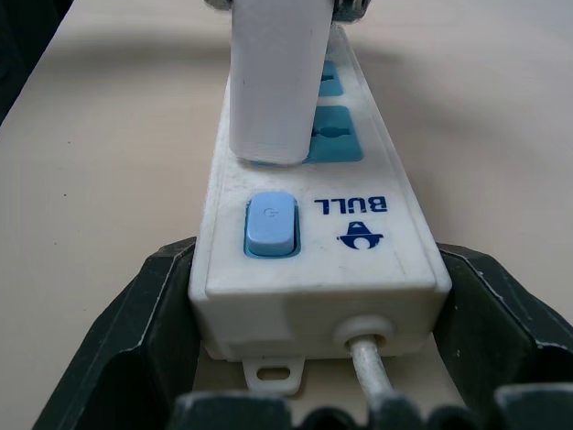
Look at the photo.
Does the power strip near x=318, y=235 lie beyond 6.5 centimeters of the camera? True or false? true
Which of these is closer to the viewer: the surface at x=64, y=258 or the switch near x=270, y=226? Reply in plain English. The switch near x=270, y=226 is nearer the lens.
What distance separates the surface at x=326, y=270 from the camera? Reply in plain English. Approximately 7.5 centimeters.
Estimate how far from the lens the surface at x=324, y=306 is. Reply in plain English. Close to 7.4 centimeters.
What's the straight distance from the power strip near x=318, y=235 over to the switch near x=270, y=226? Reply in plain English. Roughly 1.1 centimeters.
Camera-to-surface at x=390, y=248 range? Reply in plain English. 7.8 centimeters.
